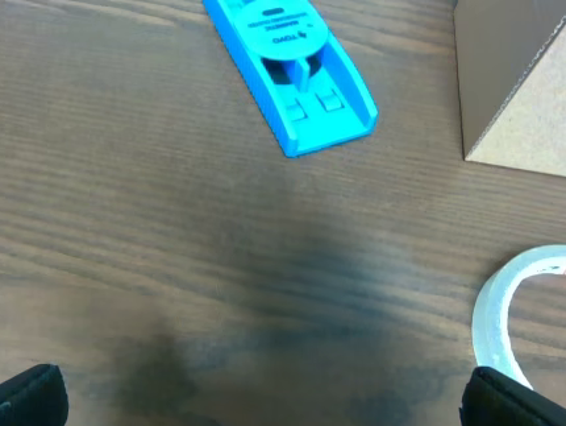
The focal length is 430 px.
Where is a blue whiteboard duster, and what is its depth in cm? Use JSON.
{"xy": [303, 79], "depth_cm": 23.3}
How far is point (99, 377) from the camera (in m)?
0.169
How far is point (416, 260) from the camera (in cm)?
20.0
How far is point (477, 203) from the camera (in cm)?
21.7
